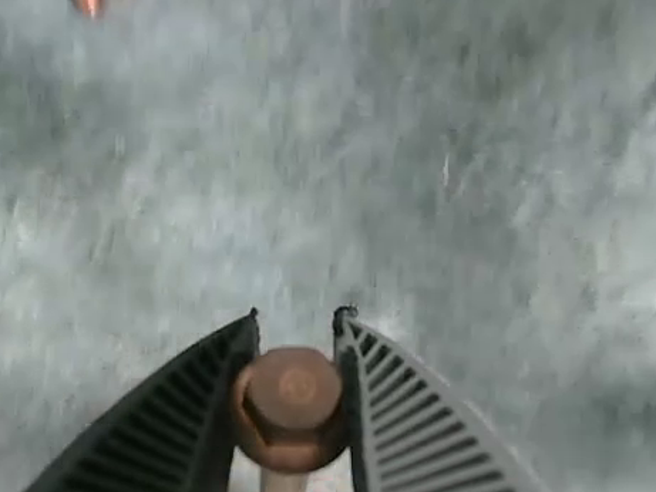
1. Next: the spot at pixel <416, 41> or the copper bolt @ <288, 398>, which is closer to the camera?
copper bolt @ <288, 398>
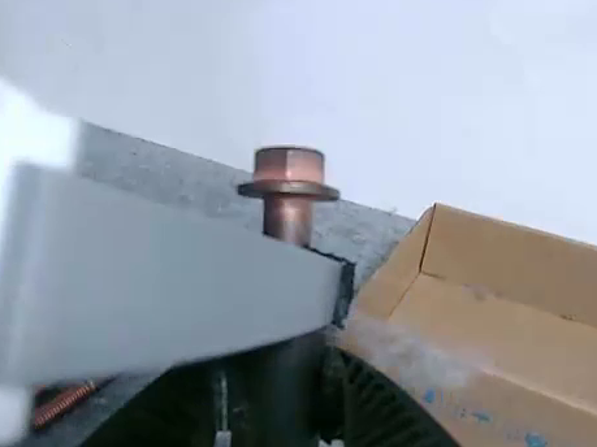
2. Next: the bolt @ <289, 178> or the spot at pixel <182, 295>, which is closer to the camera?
spot at pixel <182, 295>
